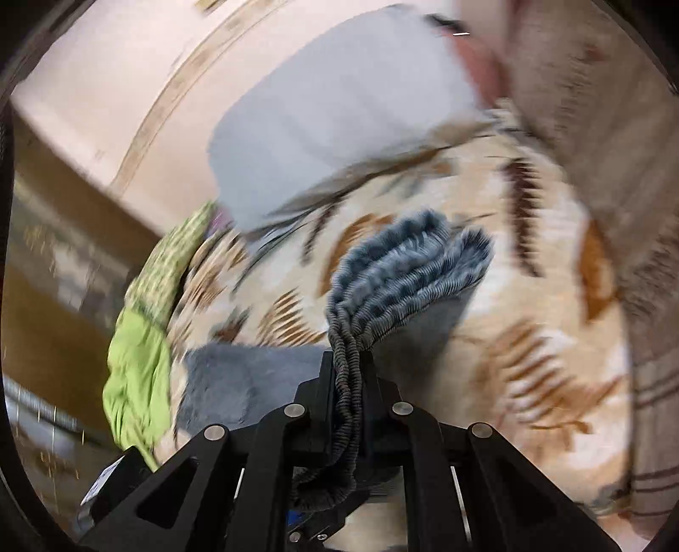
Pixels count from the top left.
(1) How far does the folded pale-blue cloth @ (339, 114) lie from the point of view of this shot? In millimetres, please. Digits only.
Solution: 429
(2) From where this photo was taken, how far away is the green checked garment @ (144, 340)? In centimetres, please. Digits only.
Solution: 63.0
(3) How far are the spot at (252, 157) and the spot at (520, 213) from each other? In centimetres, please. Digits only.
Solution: 55.0
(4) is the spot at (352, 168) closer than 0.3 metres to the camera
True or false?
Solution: False.
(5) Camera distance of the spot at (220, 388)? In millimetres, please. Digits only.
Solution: 373
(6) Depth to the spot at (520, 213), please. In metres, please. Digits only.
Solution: 0.289
